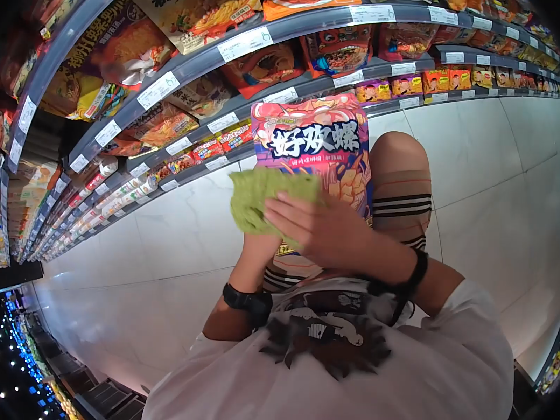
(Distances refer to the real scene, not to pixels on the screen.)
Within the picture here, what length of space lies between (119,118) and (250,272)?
1.485ft

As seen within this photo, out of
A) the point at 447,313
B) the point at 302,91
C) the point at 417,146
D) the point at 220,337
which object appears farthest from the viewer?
the point at 302,91

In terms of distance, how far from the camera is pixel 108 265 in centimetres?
121.4

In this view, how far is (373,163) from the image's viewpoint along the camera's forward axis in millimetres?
395

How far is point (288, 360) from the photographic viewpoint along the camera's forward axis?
217 millimetres

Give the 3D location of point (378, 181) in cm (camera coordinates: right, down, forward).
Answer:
(19.0, -5.6, 38.4)

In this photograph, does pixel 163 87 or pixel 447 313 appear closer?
pixel 447 313

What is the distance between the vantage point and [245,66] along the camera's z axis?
439 millimetres

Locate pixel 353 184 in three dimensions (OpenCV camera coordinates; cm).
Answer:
(11.2, -4.0, 31.2)

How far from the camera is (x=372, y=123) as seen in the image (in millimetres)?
820

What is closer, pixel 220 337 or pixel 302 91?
pixel 220 337

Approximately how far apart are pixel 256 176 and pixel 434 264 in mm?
311

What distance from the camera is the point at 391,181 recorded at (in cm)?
37.6

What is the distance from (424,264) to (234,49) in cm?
48.3

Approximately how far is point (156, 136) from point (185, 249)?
0.664 metres

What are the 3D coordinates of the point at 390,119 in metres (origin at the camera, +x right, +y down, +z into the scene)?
(0.487, -0.399, 0.797)

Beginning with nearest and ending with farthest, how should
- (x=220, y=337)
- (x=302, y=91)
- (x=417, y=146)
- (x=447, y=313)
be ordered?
(x=447, y=313) < (x=220, y=337) < (x=417, y=146) < (x=302, y=91)

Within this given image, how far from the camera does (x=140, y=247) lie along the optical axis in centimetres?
115.4

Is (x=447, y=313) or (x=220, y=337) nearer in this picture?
(x=447, y=313)

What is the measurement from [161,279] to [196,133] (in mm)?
952

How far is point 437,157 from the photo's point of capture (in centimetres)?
75.7

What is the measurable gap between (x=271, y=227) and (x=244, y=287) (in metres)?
0.117

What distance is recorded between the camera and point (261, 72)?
18.37 inches
